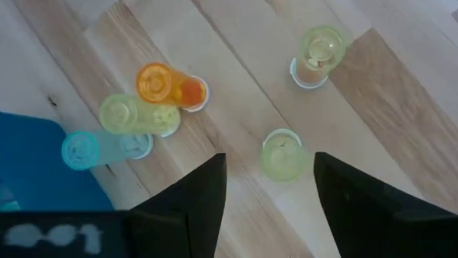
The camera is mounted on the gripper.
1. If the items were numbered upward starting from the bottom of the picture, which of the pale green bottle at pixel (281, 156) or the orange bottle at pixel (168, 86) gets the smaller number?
the pale green bottle
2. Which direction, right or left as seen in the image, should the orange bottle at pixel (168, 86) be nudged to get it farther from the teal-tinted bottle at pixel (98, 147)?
right
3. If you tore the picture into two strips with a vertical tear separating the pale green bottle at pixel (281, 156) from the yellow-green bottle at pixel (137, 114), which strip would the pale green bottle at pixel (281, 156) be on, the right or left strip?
right
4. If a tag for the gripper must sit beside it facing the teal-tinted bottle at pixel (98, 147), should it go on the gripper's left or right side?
left
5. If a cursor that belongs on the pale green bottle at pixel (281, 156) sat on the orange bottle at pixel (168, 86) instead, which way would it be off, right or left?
left
